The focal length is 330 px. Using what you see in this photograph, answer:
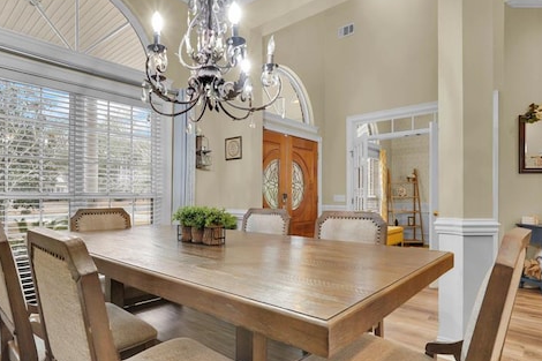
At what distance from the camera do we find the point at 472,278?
96.7 inches

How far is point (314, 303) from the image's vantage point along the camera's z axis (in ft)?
2.78

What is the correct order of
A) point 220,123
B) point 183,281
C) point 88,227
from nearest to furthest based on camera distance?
point 183,281 → point 88,227 → point 220,123

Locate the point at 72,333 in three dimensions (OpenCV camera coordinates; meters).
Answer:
(-0.45, 0.35, 0.70)

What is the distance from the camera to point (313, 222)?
18.9ft

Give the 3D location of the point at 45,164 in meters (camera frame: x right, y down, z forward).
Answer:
(-1.80, -0.13, 2.49)

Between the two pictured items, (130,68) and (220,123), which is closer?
(130,68)

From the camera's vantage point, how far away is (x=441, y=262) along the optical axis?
1.45m

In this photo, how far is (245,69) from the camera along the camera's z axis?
1.95m

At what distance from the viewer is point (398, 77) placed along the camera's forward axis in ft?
16.8

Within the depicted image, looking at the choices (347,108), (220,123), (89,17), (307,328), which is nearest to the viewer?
(307,328)

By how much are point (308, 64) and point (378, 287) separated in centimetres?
521

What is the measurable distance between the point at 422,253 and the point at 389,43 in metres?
4.45

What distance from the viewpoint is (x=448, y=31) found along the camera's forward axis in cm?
262

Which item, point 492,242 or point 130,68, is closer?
point 492,242

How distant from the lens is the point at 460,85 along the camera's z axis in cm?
252

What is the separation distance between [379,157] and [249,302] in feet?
20.9

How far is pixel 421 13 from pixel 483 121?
3.19 m

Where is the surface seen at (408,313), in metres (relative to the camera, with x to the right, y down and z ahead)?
(1.33, 1.31, 3.38)

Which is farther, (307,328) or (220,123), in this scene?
(220,123)

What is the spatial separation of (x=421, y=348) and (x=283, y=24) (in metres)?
3.30

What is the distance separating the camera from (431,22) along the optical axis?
16.1 ft

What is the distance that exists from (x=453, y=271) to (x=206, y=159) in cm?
251
